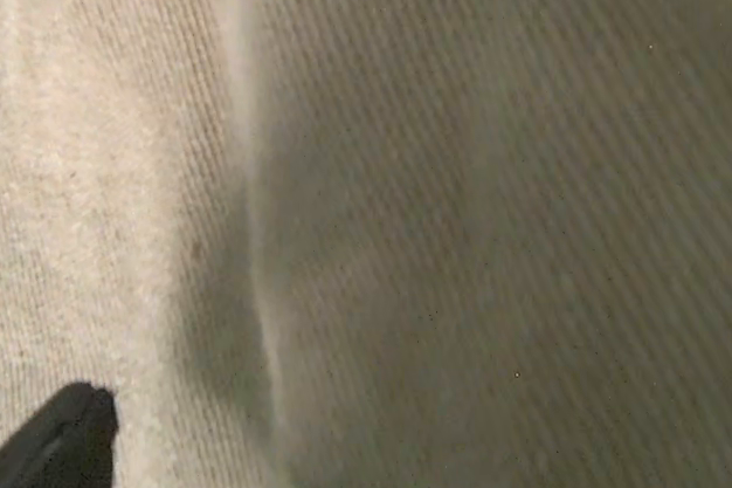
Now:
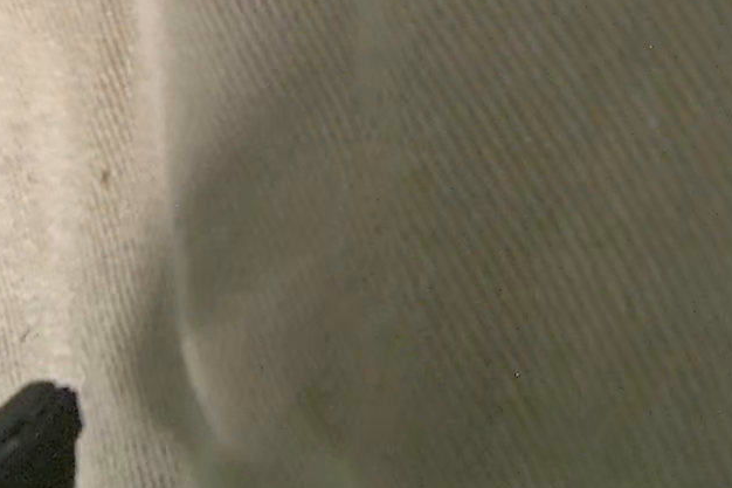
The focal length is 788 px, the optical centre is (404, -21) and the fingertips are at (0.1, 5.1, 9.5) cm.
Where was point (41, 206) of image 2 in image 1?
[129, 266]
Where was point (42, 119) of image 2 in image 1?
[130, 177]
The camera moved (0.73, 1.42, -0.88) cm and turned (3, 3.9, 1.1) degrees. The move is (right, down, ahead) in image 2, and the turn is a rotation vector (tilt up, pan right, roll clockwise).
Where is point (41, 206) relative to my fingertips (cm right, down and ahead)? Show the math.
Same point in image 1: (129, 266)
Lens distortion: small
Corrected for the turn = (129, 266) rotated by (-3, -3.9, -1.1) degrees = (67, 328)
Parallax in y = 328 - 206 = 122 px
Pixels from centre = 328 - (-21) = 349 px
Depth = (focal length × move down - pixels from centre × move ahead) / parallax = (788 × 1.42 - 349 × (-0.88)) / 122 = (1118.96 - (-307.12)) / 122 = 1426.08 / 122 = 11.7 cm
Right of the camera ≈ -5.4 cm
Down from the camera ≈ 3.1 cm
Offset = (right, down, depth) - fingertips = (-5.4, 3.1, 11.7) - (0.1, 5.1, 9.5) = (-5.5, -2.0, 2.2) cm
Between the fingers? no
